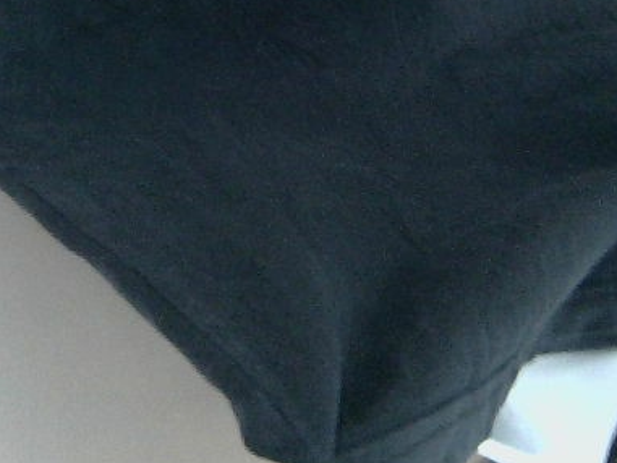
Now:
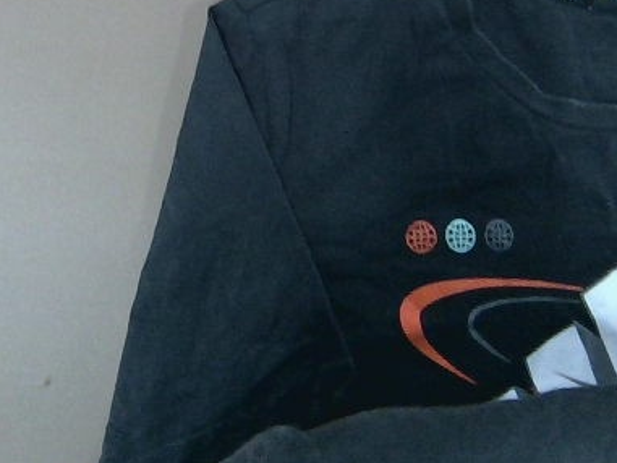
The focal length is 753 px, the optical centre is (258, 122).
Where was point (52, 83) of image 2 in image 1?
out of view
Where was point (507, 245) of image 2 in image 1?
out of view
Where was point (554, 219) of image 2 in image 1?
out of view
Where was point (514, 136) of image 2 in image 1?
out of view
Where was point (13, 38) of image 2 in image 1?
out of view
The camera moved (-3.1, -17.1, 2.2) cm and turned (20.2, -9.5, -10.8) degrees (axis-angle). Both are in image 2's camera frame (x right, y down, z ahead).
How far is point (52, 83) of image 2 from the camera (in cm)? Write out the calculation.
Match in image 1: out of view, so can't triangulate
Estimated depth ≈ 37.6 cm
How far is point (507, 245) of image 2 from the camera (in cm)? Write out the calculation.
Match in image 1: out of view, so can't triangulate
Estimated depth ≈ 38.2 cm
